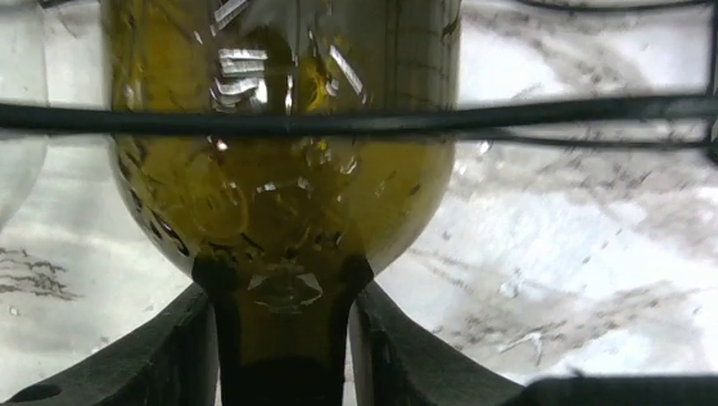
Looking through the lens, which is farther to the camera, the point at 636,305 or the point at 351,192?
the point at 636,305

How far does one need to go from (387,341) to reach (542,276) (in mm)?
107

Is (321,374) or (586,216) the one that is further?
(586,216)

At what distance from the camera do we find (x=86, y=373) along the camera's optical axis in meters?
0.079

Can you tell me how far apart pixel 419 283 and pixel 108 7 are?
0.122 meters

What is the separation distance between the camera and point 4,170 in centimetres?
16.2

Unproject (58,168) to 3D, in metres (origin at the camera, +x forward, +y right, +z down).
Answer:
(0.164, -0.093, -0.011)

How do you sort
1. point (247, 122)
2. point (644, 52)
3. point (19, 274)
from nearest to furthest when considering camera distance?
1. point (247, 122)
2. point (19, 274)
3. point (644, 52)

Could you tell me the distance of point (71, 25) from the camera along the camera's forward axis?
0.160 meters

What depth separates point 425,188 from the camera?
0.367 ft

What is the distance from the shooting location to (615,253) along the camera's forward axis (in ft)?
0.626

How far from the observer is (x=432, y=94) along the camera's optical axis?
0.352 feet

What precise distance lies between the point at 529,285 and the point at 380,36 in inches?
4.65

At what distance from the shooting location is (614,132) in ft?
0.614

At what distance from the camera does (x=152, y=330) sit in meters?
0.100

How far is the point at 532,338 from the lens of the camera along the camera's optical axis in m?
0.190

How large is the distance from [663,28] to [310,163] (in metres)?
0.145

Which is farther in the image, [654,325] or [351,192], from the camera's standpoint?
[654,325]

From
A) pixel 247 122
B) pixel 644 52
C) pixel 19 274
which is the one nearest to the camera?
pixel 247 122

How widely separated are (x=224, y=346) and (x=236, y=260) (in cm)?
2.2

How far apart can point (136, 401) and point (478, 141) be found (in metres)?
0.136

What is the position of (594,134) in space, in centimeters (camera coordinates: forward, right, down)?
(18.6, 7.5, -2.2)

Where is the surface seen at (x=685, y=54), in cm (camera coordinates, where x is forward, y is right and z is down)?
(18.8, 10.4, -4.7)
